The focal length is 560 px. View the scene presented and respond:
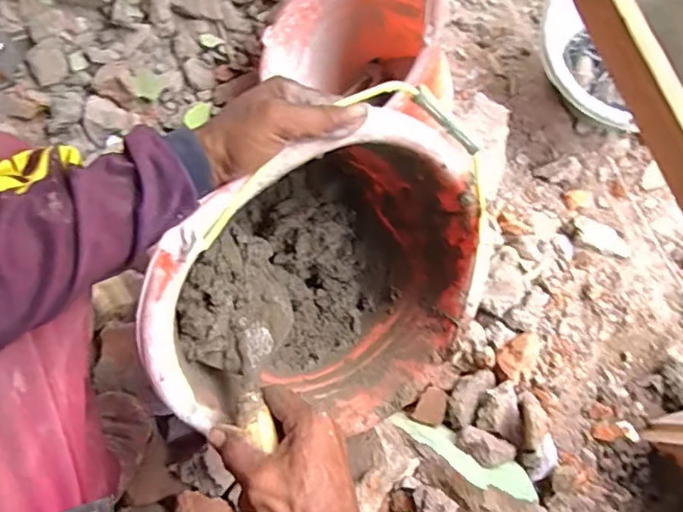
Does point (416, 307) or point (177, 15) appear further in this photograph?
point (177, 15)

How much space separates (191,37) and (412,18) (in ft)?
1.022

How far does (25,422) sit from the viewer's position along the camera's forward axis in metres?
0.392

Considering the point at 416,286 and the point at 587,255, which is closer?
the point at 416,286

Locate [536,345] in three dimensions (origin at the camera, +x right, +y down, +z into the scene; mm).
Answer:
(254, 116, 717)

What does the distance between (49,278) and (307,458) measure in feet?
0.636

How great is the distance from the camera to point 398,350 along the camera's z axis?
21.95 inches

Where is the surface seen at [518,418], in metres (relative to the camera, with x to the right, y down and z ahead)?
(0.217, 0.199, 0.676)

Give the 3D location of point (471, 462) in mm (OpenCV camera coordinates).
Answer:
(149, 235, 633)

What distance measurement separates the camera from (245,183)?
1.273 ft

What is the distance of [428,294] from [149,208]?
28.4 centimetres

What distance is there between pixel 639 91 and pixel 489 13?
52.4 centimetres

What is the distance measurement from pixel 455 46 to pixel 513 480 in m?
0.629

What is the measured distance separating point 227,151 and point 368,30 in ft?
1.532

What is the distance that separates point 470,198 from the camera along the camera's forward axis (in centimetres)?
47.4

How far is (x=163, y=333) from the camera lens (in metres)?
0.413

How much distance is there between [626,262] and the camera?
2.541ft

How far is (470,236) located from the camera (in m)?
0.497

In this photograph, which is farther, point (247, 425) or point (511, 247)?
point (511, 247)

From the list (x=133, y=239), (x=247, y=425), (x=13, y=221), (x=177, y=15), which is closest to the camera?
(x=13, y=221)

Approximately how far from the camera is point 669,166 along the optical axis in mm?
437

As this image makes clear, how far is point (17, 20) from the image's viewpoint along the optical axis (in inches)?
29.51

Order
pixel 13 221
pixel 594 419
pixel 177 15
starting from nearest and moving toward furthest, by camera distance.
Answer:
pixel 13 221, pixel 594 419, pixel 177 15
